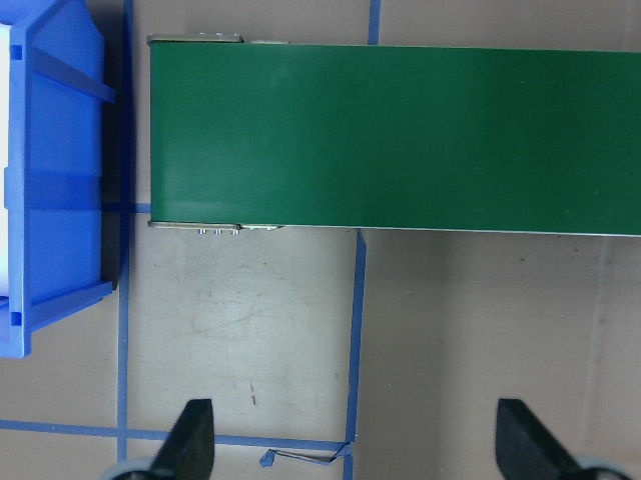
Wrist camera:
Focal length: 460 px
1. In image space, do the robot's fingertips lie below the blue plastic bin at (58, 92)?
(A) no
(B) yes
(B)
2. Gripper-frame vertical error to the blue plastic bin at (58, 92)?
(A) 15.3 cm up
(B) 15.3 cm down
(A)
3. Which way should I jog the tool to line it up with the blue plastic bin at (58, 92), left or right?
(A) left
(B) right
(A)
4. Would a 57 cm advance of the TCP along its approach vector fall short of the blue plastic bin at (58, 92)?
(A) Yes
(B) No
(B)
